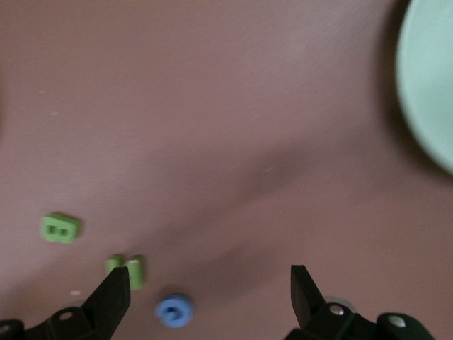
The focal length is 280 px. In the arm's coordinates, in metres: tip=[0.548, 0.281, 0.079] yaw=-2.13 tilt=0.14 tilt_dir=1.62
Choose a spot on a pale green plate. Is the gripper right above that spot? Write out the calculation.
Pale green plate: pixel (433, 85)
Where the gripper would land: (225, 219)
Error right in the image ≈ 0.158 m
Error up in the image ≈ 0.113 m
Image right, in the arm's axes = (cos(yaw), sin(yaw)) = (cos(-2.13), sin(-2.13)) = (-0.531, -0.848)
Image up, in the arm's axes = (-sin(yaw), cos(yaw)) = (0.848, -0.531)
Move = error right × image right + error up × image up = 0.158 × (-0.531, -0.848) + 0.113 × (0.848, -0.531) = (0.012, -0.194) m
New position = tip + move = (0.548, 0.281) + (0.012, -0.194) = (0.560, 0.087) m
Length of the move = √(0.012² + (-0.194)²) = 0.194 m
Lined up (within 0.02 m)? 0.194 ≥ 0.02, so no
